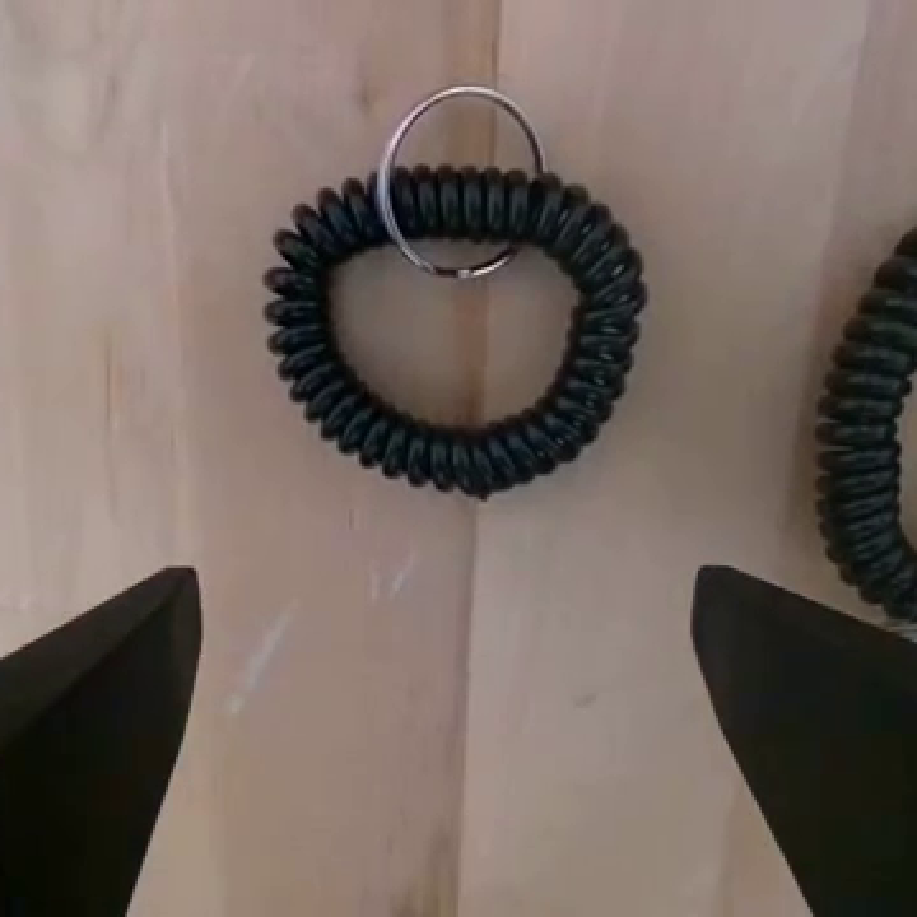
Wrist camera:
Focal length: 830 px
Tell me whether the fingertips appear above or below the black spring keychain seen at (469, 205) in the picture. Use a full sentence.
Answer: The fingertips appear below the black spring keychain seen at (469, 205) in the picture.
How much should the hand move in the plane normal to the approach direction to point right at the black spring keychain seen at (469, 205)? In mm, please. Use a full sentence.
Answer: In the tool frame, pointing the fingers straight at the black spring keychain seen at (469, 205) calls for a shift of 2 mm right and 51 mm up.
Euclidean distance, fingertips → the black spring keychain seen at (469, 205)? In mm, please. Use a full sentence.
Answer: Distance from the claw tips to the black spring keychain seen at (469, 205) is estimated at 54 mm.
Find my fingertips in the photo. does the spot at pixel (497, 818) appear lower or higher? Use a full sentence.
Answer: The spot at pixel (497, 818) is lower in the photo.
